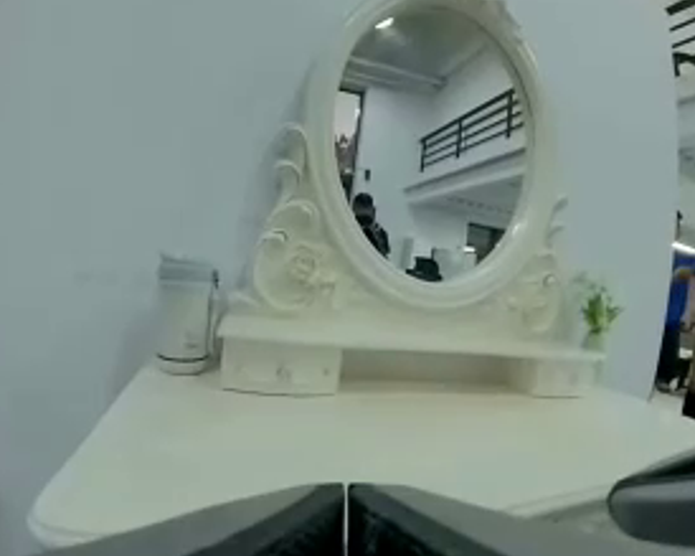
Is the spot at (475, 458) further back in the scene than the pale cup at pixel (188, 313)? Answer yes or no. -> No
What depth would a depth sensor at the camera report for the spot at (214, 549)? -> 0.060 m
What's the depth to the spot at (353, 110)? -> 0.680 m
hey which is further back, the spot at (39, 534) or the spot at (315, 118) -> The spot at (315, 118)
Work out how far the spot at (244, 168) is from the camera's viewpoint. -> 0.641 m
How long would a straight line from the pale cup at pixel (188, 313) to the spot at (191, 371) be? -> 0.091 m
